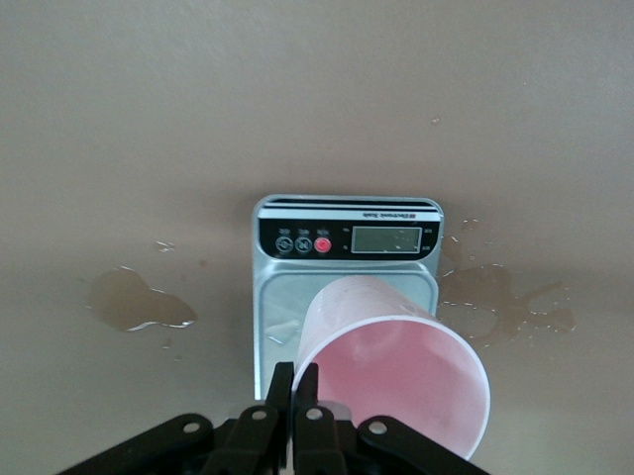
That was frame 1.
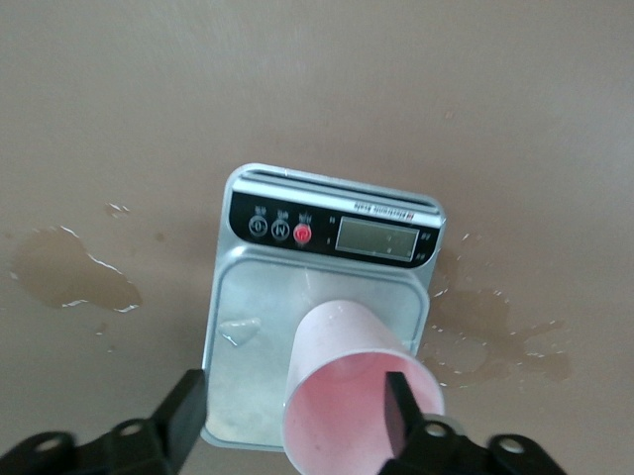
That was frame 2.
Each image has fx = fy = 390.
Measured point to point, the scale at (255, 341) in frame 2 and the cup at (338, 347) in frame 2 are ten centimetres apart.
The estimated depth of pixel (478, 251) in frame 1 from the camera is thirty-three centimetres.
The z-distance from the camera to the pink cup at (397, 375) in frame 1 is twenty-one centimetres.
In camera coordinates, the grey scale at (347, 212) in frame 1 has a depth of twenty-nine centimetres.
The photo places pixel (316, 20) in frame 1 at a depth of twenty-six centimetres.
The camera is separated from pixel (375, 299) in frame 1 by eighteen centimetres.
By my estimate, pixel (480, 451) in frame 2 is eleven centimetres from the camera.
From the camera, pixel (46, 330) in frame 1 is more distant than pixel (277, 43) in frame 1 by five centimetres.
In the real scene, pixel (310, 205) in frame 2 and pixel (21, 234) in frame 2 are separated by twenty centimetres, point to point.
